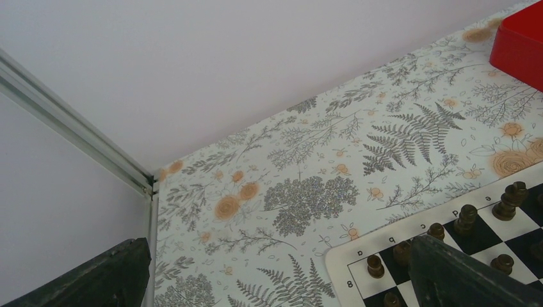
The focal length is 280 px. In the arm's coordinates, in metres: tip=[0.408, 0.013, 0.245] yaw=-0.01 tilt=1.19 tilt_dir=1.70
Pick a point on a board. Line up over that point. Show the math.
Board: pixel (500, 236)
Where the gripper would land: below the image
Gap right in the image: about 0.153 m
Gap up in the image: about 0.083 m
Image right, in the arm's axes = (cos(yaw), sin(yaw)) = (cos(-0.01), sin(-0.01)) = (1.000, -0.010)
Image up, in the arm's axes = (-sin(yaw), cos(yaw)) = (0.010, 1.000)
Move = gap right * image right + gap up * image up = 0.153 * (1.000, -0.010) + 0.083 * (0.010, 1.000) = (0.154, 0.081) m
Goal = tip + move = (0.408, 0.013) + (0.154, 0.081) = (0.562, 0.094) m
Length of the move = sqrt(0.154^2 + 0.081^2) = 0.174 m
Lined up to begin with (within 0.02 m)? 0.174 >= 0.02, so no
